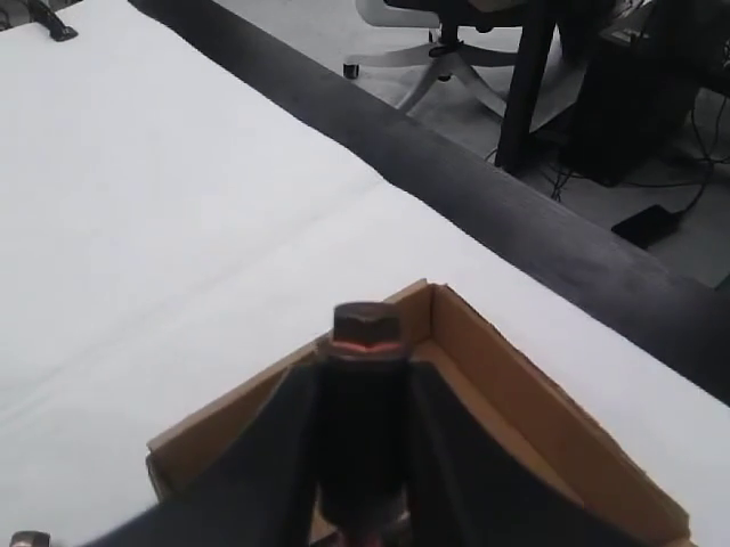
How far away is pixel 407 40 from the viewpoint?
84.18 inches

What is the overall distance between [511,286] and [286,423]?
27.0 centimetres

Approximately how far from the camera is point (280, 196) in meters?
0.395

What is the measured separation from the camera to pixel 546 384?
0.821 ft

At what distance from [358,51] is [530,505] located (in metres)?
2.158

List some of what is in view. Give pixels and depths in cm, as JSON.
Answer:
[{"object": "copper bolt", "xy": [366, 326], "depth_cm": 10.8}]

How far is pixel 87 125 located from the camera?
45.3cm

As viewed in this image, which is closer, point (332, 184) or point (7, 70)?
point (332, 184)

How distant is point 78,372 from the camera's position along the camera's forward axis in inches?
11.76

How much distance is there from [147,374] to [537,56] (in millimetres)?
1207

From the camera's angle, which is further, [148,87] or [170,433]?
[148,87]

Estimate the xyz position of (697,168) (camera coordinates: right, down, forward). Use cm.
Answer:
(93.8, -23.0, 159.8)

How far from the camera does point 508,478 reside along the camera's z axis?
7.5 cm

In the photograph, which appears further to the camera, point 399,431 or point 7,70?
point 7,70

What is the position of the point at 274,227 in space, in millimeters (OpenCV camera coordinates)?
(-62, -15, 374)

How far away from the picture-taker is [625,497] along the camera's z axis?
228 millimetres

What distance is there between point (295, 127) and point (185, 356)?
0.720 feet

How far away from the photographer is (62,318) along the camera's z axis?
32.3 cm
